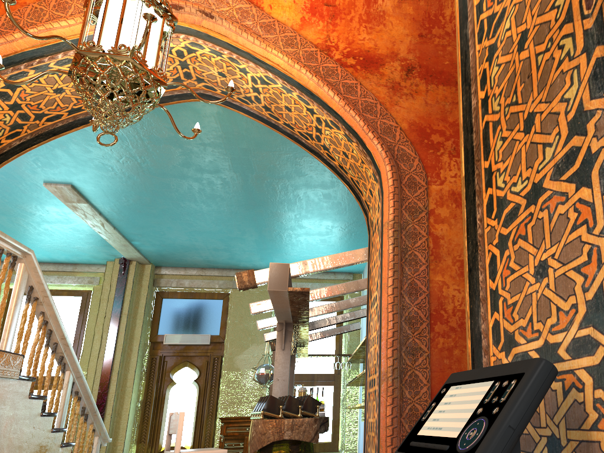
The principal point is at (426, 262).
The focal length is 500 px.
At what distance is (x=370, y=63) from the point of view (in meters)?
4.36

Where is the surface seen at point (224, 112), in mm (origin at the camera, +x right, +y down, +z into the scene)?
(-2191, -1628, 5469)

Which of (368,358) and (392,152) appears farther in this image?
(368,358)

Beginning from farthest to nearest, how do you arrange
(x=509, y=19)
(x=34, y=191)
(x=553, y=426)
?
(x=34, y=191) > (x=509, y=19) > (x=553, y=426)

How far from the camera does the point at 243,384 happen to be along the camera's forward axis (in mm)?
10624

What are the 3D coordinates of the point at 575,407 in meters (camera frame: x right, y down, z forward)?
(0.30, 0.29, 0.99)

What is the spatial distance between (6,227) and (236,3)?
719 centimetres

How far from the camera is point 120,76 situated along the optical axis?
113 inches

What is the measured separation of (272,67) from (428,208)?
71.3 inches

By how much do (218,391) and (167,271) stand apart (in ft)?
9.28

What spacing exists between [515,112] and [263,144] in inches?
210

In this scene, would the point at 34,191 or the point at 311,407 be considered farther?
the point at 34,191

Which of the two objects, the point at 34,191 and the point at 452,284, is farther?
the point at 34,191

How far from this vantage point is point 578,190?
1.02 meters

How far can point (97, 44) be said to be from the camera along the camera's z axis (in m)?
2.70

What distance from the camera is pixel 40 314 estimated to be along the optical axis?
6025 mm

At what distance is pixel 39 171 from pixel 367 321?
524cm

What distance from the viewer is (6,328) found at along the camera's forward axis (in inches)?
210

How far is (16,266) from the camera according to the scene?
219 inches

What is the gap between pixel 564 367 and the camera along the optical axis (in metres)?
1.04

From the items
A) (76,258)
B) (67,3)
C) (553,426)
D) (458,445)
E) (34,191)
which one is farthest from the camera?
(76,258)

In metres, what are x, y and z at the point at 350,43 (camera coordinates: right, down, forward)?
(-0.66, -1.90, 4.36)

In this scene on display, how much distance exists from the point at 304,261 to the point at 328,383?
6.71 metres
